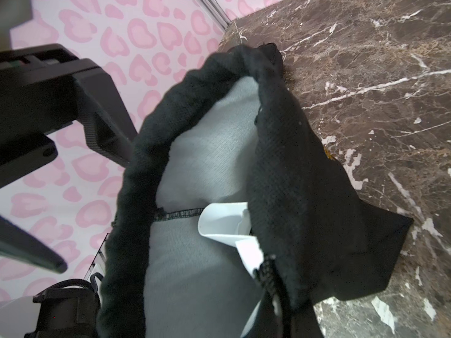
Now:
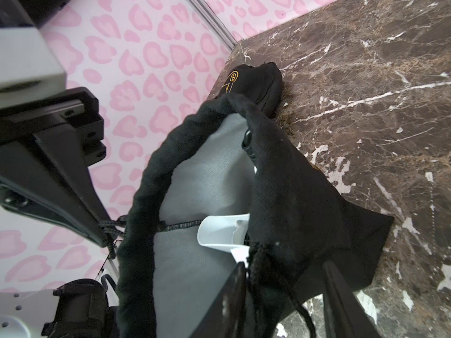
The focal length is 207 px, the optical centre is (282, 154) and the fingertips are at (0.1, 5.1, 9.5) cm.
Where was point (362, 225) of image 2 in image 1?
[379, 226]
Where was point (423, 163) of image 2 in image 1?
[445, 158]
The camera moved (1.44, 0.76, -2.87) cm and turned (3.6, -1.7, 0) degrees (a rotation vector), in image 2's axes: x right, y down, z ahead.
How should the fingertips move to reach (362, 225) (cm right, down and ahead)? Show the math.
Same point in image 1: (379, 226)
Lens distortion: small
Corrected for the turn = (379, 226) rotated by (-3.6, 1.7, 0) degrees = (389, 242)
Shift in x = 389 - 362 = 27 px
Pixels from centre = 389 - 282 = 107 px
Depth = (focal length * move right - pixels from centre * move ahead) / shift = (207 * 1.44 - 107 * (-2.87)) / 27 = (298.08 - (-307.09)) / 27 = 605.17 / 27 = 22.4 cm
Right of the camera: about 8.7 cm
Down from the camera: about 7.2 cm
Offset = (right, down, depth) - fingertips = (8.7, 7.2, 22.4) - (0.1, 5.1, 9.5) = (8.6, 2.1, 12.9) cm
Between the fingers? no
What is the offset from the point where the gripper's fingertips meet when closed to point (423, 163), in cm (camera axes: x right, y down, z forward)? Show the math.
Same point in image 1: (445, 158)
Lens distortion: small
Corrected for the turn = (445, 158) rotated by (-3.6, 1.7, 0) degrees = (456, 171)
Shift in x = 456 - 423 = 33 px
Pixels from centre = 456 - 282 = 174 px
Depth = (focal length * move right - pixels from centre * move ahead) / shift = (207 * 1.44 - 174 * (-2.87)) / 33 = (298.08 - (-499.38)) / 33 = 797.46 / 33 = 24.2 cm
Right of the camera = (x - centre x) * depth / focal length = (423 - 282) * 24.2 / 207 = 16.5 cm
Down from the camera = (y - centre y) * depth / focal length = (163 - 154) * 24.2 / 207 = 1.1 cm
Offset = (right, down, depth) - fingertips = (16.5, 1.1, 24.2) - (0.1, 5.1, 9.5) = (16.4, -4.0, 14.7) cm
Between the fingers? no
